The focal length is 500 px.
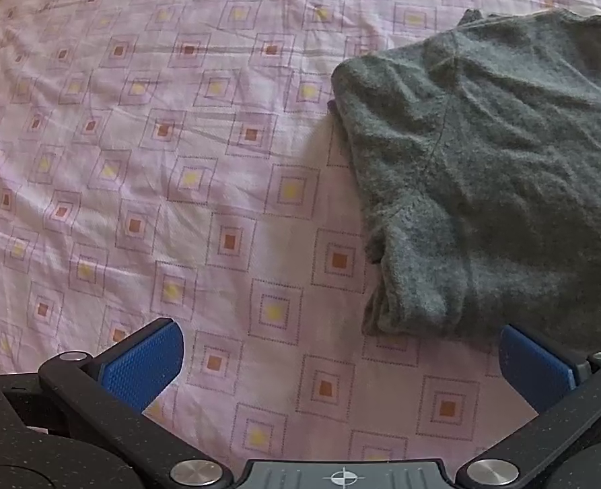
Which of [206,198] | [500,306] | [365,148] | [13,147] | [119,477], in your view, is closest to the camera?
[119,477]

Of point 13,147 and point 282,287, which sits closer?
point 282,287

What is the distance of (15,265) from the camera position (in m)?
0.415

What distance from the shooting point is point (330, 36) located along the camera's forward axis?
420 millimetres

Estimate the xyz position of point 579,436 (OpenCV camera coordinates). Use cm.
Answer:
(4.2, 3.1, 6.5)

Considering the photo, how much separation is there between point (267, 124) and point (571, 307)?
0.268 metres

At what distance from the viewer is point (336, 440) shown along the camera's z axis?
318 mm

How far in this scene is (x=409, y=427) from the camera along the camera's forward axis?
0.310 metres

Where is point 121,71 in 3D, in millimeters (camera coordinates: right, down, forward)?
(-184, -170, 464)

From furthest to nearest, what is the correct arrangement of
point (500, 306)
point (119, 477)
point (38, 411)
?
point (500, 306) → point (38, 411) → point (119, 477)

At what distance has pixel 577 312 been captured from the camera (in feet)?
0.901

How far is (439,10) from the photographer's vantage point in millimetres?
406

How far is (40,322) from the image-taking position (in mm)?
395

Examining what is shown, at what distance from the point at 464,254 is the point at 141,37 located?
0.386 meters

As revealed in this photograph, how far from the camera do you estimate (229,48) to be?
1.441ft

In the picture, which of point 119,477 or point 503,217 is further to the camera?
point 503,217

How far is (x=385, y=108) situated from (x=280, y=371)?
0.196 meters

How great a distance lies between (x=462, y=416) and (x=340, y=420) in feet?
0.265

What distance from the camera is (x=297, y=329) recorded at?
347 millimetres

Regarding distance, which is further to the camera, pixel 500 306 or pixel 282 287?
pixel 282 287

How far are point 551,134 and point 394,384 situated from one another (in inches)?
7.77

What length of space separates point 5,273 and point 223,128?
9.85 inches

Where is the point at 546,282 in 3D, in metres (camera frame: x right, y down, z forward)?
(0.149, 0.025, 0.279)
